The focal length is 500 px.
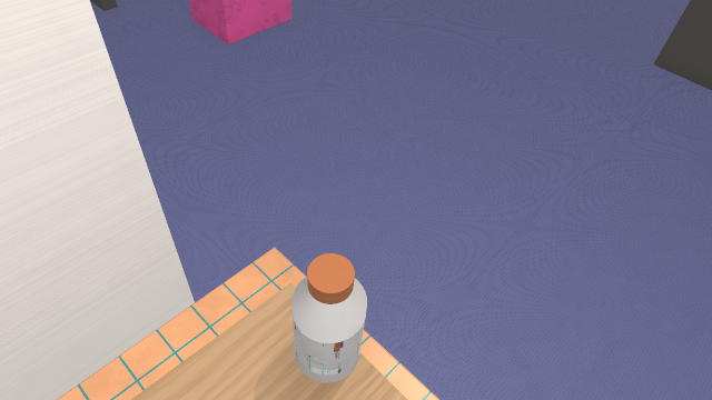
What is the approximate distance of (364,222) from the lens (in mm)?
1596

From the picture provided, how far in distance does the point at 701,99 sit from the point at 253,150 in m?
1.96

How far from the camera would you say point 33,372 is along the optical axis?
0.75 metres

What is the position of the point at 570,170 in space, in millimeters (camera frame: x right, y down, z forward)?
(788, -109, 1824)

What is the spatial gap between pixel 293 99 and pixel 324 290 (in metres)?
1.78

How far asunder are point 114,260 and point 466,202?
1.20 metres

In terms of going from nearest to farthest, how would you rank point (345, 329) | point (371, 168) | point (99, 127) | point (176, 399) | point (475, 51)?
point (345, 329) < point (176, 399) < point (99, 127) < point (371, 168) < point (475, 51)

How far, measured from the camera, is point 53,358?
2.504ft

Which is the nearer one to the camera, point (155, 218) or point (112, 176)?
point (112, 176)

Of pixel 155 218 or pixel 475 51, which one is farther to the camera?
pixel 475 51

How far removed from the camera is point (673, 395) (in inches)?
50.25

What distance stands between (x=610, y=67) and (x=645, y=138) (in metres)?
0.51

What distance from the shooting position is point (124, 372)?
374 millimetres

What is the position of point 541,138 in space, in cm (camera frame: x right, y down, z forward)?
(72.5, -24.2, 193.9)

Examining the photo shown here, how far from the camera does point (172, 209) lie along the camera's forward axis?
1583mm

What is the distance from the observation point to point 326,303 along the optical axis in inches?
12.28

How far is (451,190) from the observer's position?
1717 millimetres
